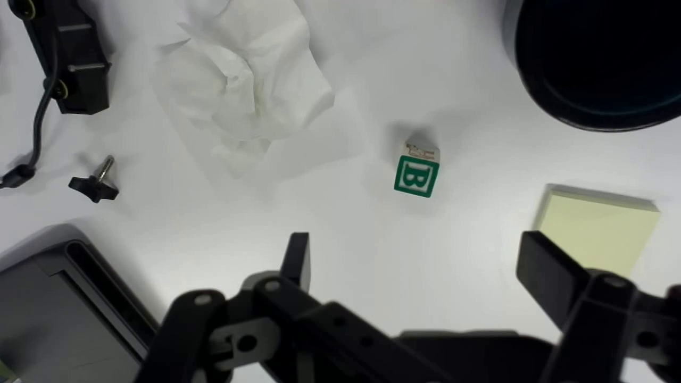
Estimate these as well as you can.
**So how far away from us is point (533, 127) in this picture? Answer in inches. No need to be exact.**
~12 inches

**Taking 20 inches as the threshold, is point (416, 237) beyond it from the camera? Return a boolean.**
false

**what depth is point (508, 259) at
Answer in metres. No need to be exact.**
~0.36 metres

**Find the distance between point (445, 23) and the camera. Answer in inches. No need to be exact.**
~11 inches

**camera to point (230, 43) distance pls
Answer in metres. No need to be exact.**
~0.32 metres

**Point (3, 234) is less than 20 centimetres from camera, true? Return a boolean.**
false

